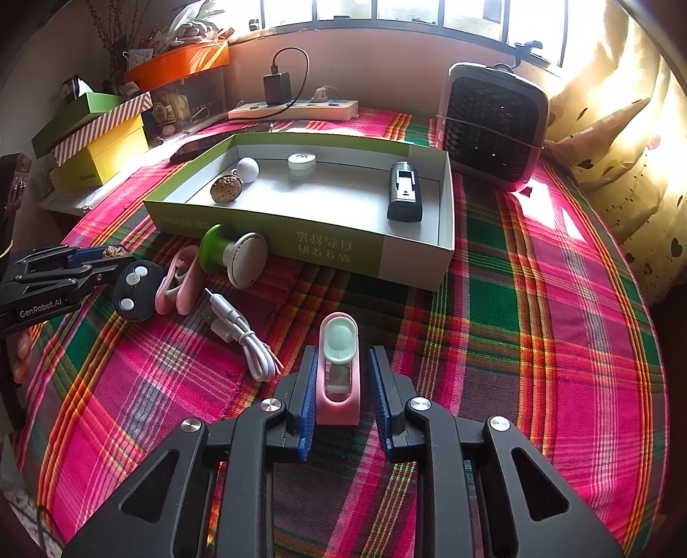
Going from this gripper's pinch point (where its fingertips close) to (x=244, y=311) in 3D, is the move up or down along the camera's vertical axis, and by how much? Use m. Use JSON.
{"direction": "up", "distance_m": 0.023}

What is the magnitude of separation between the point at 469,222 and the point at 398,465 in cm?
18.9

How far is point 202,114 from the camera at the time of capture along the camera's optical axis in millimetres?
485

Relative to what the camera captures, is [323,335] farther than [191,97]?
No

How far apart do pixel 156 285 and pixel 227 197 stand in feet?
0.334

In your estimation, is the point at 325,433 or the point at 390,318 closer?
the point at 325,433

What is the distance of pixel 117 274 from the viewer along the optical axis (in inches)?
5.69

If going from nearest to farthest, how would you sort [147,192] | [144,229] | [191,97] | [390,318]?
[390,318]
[144,229]
[147,192]
[191,97]

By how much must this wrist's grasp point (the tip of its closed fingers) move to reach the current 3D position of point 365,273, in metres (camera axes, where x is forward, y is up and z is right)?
(0.031, 0.045, 0.013)

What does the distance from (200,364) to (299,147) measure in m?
0.231

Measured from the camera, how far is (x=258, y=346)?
124 mm

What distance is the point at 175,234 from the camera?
0.628 ft

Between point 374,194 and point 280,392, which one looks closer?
point 280,392

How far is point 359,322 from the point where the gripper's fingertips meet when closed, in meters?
0.023

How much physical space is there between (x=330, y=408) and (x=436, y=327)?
0.249 ft

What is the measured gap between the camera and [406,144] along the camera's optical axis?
218 mm

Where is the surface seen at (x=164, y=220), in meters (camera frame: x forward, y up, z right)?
(0.181, 0.057, -0.148)

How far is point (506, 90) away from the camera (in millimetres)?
159

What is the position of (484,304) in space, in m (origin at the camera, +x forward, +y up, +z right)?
(0.148, -0.011, 0.089)

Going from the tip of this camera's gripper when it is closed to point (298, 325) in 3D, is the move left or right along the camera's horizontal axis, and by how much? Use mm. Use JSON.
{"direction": "left", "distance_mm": 24}

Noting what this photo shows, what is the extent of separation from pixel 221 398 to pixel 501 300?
174 millimetres

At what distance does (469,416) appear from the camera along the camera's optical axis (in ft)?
0.351

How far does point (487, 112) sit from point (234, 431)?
30.0 cm

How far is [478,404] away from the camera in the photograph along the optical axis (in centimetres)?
11.1

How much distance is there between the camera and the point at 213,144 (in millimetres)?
310

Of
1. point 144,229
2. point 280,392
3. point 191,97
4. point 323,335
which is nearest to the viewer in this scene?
point 280,392

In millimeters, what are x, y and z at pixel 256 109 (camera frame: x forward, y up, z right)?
(402, 341, -161)
